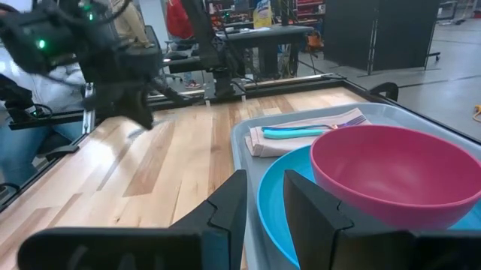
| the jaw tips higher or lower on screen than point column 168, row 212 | higher |
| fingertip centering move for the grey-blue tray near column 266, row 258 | 1.5 cm to the right, 14.4 cm down |
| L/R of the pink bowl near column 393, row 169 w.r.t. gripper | right |
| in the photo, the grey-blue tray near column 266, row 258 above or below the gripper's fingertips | below |
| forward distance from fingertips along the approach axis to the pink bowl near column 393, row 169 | 17.0 cm |
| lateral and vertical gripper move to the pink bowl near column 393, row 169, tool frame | 17.7 cm to the right, 8.7 cm down |
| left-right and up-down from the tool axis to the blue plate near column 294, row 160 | 6.8 cm to the right, 10.4 cm down |
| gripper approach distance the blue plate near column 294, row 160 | 22.9 cm |
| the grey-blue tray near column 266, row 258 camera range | 24.3 cm |
